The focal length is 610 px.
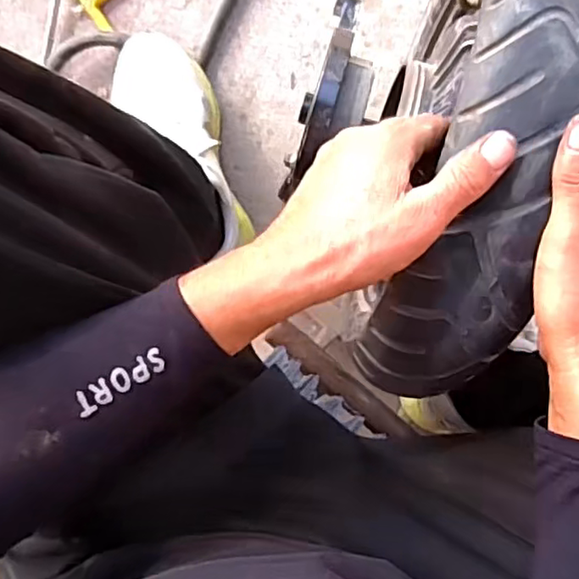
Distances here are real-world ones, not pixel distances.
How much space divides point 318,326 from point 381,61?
30.6 cm

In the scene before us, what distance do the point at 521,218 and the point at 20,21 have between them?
630mm

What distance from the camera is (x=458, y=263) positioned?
32.1 centimetres

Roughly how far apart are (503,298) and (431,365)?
67mm

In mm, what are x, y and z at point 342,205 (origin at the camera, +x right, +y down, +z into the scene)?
(28, -42, 300)

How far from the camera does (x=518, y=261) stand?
30.8 centimetres

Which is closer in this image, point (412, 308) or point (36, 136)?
point (36, 136)

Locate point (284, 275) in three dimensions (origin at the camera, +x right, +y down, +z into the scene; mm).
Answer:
(0, -7, 294)

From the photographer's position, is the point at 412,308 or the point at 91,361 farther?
the point at 412,308

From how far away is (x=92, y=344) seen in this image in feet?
0.97

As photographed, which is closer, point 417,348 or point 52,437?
point 52,437

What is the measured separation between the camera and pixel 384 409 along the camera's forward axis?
1.905 feet

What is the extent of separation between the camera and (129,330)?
11.62 inches

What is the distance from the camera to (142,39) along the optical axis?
2.147ft

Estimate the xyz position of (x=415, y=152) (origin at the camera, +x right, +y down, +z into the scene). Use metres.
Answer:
(0.069, -0.074, 0.316)

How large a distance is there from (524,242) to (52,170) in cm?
23.4

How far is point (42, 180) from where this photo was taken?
1.005ft

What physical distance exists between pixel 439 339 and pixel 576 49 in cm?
17.3

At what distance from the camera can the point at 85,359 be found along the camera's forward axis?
11.56 inches

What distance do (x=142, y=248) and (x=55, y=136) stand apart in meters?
0.07

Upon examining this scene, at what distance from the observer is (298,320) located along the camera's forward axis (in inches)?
28.02
